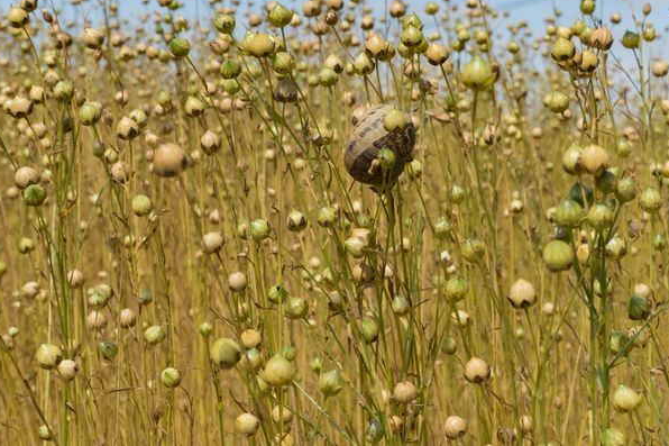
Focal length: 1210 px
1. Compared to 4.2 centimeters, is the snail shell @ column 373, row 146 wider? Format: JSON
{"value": false}
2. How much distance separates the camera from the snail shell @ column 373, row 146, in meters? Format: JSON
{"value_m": 0.415}
